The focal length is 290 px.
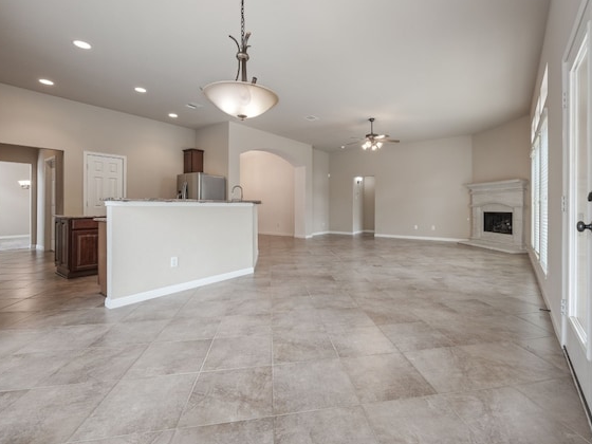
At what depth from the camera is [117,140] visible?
6.26 m

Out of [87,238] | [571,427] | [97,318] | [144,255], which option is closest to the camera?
[571,427]

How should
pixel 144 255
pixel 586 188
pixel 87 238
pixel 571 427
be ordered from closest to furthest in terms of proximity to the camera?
pixel 571 427 < pixel 586 188 < pixel 144 255 < pixel 87 238

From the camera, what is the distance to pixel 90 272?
4.50m

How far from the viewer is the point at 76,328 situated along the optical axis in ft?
8.36

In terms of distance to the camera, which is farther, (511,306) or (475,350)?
(511,306)

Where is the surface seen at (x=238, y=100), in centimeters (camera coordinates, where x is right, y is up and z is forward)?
(-48, 99, 235)

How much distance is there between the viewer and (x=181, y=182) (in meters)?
6.92

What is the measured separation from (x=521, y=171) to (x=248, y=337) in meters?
7.80

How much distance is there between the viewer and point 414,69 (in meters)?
4.42

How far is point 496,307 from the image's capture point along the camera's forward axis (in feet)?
10.3

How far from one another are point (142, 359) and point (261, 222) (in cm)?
934

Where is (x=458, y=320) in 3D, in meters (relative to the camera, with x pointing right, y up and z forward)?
(1.53, -0.93, 2.76)

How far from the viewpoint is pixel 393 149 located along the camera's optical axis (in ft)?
32.4

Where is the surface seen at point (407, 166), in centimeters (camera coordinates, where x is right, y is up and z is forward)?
(369, 184, 965)

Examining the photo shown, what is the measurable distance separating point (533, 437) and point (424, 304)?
1877mm

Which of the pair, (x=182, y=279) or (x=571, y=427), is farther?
(x=182, y=279)

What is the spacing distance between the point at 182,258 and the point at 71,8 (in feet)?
9.70

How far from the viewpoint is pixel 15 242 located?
8160mm

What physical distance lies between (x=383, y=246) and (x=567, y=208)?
5.76 m

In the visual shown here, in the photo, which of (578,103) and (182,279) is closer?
(578,103)

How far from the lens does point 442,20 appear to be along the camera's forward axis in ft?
10.7

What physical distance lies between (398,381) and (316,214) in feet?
29.8
